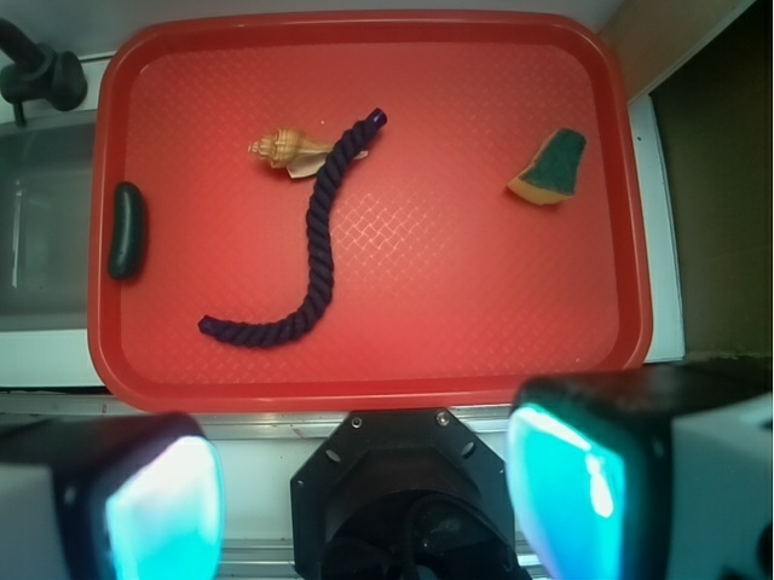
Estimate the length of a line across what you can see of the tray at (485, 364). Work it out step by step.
Real size ≈ 40.7 cm
Edges: (92, 222), (637, 198)
Size in the image = √((637 − 92)² + (222 − 198)²) = 546 px
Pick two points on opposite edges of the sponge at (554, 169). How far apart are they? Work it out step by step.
Real size ≈ 4.0 cm
Edges: (536, 153), (576, 189)
Size in the image = √((576 − 536)² + (189 − 153)²) = 54 px
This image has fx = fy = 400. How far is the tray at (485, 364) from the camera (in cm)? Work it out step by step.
Depth = focal length × real size ÷ size in the image = 400 × 40.7 ÷ 546 = 29.8 cm
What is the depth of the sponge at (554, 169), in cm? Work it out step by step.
Depth = focal length × real size ÷ size in the image = 400 × 4.0 ÷ 54 = 29.6 cm
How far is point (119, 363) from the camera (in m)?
0.282
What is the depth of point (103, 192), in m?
0.284
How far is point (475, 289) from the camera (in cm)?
29.5
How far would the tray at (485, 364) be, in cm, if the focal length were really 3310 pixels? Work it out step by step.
Depth = focal length × real size ÷ size in the image = 3310 × 40.7 ÷ 546 = 246.7 cm
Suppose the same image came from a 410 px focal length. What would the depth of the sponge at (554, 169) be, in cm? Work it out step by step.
Depth = focal length × real size ÷ size in the image = 410 × 4.0 ÷ 54 = 30.4 cm
